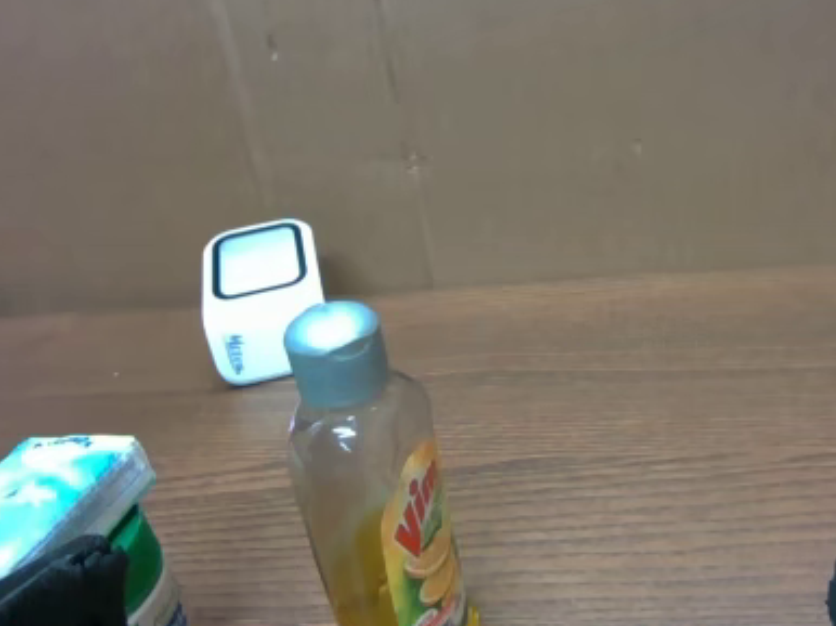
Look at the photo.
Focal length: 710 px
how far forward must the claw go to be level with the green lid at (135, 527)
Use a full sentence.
The gripper's remaining advance to be level with the green lid at (135, 527) is 13.9 centimeters.
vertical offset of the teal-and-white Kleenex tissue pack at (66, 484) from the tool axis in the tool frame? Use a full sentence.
The gripper's vertical error to the teal-and-white Kleenex tissue pack at (66, 484), expressed in its own frame, is 8.8 centimeters down.
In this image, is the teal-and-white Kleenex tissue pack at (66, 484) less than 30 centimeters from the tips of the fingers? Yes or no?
yes
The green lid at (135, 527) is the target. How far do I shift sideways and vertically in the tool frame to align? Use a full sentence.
The alignment correction needed for the green lid at (135, 527) in the end effector's frame is 14.0 centimeters to the left and 11.4 centimeters down.
